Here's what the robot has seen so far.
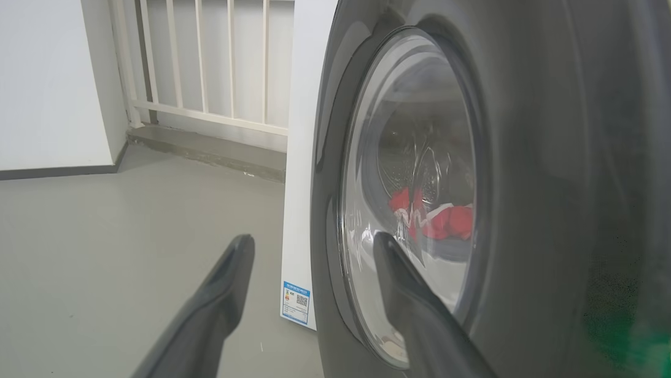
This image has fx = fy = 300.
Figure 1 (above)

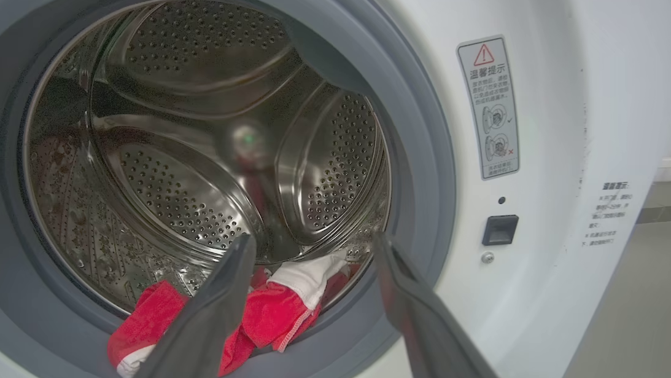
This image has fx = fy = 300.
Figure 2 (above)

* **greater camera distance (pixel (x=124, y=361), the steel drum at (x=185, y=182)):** The steel drum at (x=185, y=182)
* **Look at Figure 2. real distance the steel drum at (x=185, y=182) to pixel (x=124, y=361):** 12.0in
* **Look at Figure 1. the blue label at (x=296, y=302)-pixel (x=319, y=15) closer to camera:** Pixel (x=319, y=15)
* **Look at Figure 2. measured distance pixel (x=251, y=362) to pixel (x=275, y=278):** 3.1in
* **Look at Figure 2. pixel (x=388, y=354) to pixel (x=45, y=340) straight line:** 10.0in
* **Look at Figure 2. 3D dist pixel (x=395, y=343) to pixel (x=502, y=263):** 4.0in
